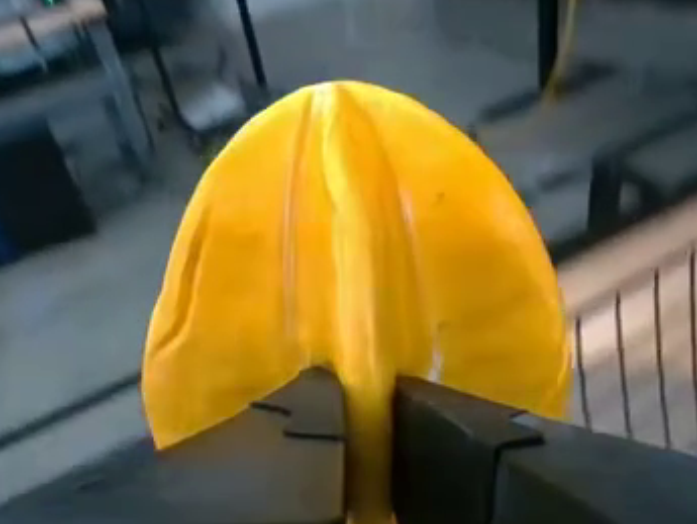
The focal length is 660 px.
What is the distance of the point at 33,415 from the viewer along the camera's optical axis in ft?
5.400

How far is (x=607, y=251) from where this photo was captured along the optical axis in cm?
59.6

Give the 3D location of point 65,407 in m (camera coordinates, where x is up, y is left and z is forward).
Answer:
(-0.383, 0.748, 1.656)

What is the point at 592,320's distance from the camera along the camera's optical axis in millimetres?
526

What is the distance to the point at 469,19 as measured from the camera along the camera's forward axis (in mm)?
3694

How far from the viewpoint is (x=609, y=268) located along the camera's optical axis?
0.577 m

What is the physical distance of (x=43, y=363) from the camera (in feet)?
6.001

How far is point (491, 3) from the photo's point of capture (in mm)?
3681

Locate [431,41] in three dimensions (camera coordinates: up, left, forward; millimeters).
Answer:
(1175, -433, 3612)

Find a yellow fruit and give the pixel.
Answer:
(348,253)

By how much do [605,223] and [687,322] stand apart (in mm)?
144

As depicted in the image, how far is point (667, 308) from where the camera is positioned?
52.2 cm
